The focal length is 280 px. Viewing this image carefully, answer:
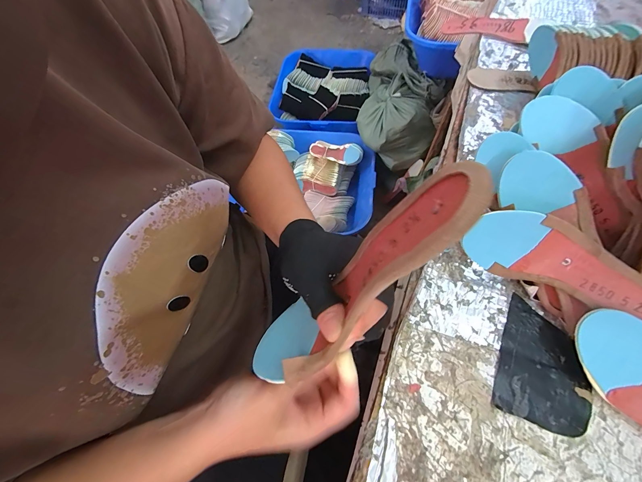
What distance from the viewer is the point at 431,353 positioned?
0.278 meters

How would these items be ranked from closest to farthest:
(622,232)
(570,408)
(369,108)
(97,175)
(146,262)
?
(97,175), (146,262), (570,408), (622,232), (369,108)

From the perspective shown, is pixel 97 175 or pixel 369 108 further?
pixel 369 108

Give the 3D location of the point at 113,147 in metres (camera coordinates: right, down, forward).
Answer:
(-0.141, -0.064, 0.191)

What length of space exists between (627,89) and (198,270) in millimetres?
478

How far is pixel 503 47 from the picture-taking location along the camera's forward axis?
526 mm

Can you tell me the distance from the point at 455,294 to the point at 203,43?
35.7 centimetres

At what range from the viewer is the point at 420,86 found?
1.072 metres

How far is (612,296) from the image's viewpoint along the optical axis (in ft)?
0.836

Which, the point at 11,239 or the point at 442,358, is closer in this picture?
the point at 11,239

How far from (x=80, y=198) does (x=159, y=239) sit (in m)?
0.056

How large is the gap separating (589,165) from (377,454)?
14.31 inches

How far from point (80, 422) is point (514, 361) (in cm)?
37.9

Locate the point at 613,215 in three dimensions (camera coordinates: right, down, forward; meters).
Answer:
(0.304, -0.026, 0.292)

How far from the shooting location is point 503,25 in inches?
21.77

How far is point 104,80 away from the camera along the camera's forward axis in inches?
7.53

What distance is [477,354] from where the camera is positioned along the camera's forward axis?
10.83 inches

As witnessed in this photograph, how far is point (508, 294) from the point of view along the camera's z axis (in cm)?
30.5

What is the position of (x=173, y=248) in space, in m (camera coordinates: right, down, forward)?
(-0.123, 0.007, 0.235)

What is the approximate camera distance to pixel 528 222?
0.267 meters

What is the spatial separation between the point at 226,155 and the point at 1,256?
205 millimetres

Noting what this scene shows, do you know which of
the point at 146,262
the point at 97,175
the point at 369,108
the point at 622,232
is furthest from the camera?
the point at 369,108
